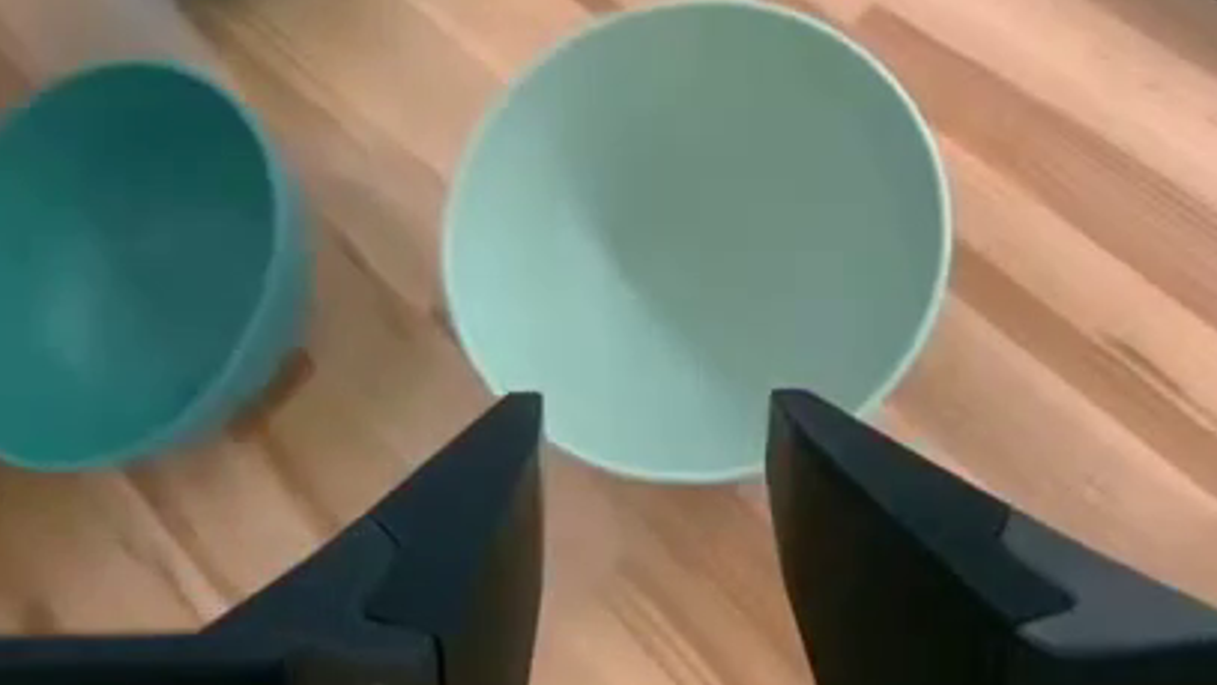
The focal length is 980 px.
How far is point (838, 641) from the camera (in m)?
0.085
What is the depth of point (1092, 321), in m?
0.333
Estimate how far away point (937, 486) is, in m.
0.080
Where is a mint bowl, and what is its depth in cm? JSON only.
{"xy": [692, 234], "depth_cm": 35.2}
